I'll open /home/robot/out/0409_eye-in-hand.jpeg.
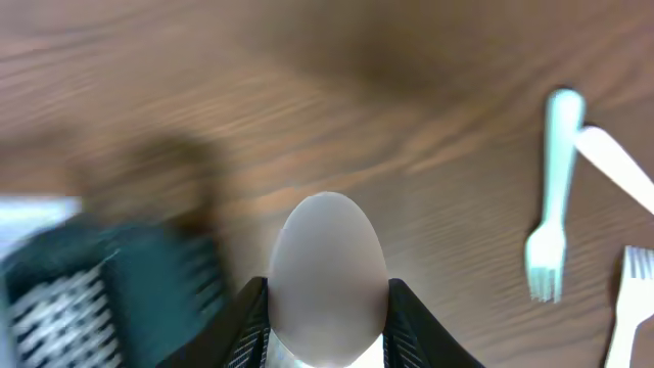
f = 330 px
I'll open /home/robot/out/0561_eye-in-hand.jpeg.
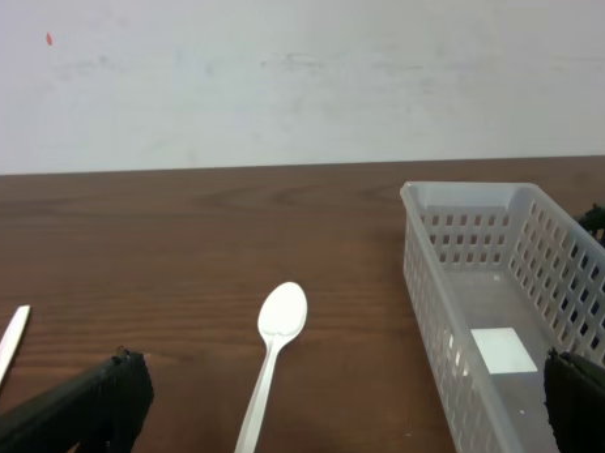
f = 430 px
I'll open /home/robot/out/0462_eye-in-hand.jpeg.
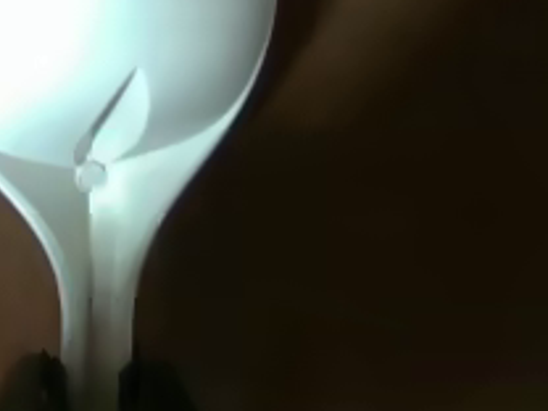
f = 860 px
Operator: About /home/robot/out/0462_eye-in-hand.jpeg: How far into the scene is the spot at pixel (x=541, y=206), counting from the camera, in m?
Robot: 0.155
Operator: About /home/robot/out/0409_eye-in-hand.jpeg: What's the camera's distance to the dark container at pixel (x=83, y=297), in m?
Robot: 0.264
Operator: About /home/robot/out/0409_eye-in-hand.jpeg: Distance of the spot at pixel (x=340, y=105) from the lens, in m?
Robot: 0.272
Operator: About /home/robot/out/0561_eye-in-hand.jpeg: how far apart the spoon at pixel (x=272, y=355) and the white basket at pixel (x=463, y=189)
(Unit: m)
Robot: 0.212
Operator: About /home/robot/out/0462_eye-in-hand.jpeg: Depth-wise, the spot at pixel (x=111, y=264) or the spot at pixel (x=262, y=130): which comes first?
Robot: spot at pixel (x=111, y=264)
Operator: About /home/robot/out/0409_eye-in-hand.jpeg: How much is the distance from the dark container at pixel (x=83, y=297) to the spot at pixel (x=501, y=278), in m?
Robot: 0.334
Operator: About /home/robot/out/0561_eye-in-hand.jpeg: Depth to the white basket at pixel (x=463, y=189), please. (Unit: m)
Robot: 0.362
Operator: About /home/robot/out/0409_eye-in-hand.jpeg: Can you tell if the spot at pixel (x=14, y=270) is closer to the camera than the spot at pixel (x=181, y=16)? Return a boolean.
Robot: True
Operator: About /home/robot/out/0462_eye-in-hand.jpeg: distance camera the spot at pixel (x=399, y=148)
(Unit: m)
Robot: 0.145
